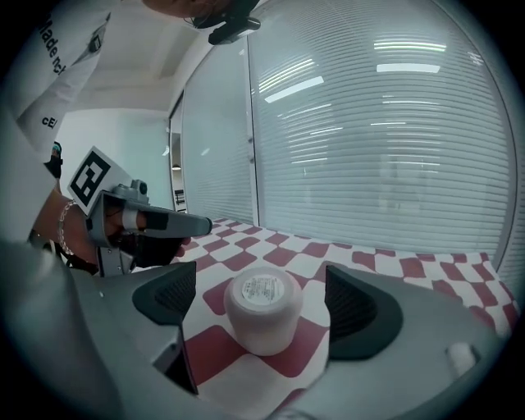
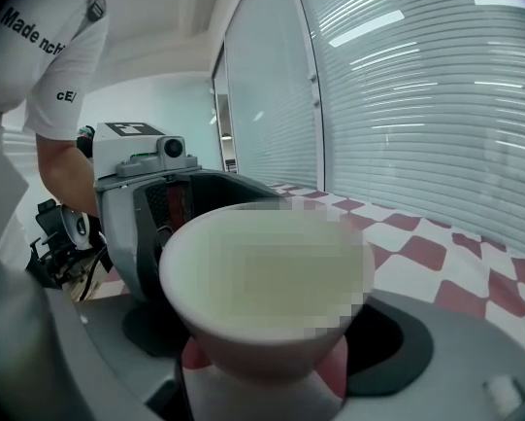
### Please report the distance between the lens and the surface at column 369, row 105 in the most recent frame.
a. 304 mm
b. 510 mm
a

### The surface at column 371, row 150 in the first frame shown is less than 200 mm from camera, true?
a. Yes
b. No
b

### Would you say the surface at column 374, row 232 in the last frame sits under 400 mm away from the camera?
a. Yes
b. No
a

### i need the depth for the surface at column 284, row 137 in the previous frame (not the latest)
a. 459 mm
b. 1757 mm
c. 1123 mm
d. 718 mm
a

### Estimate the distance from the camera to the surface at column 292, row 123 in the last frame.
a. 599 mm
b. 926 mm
a

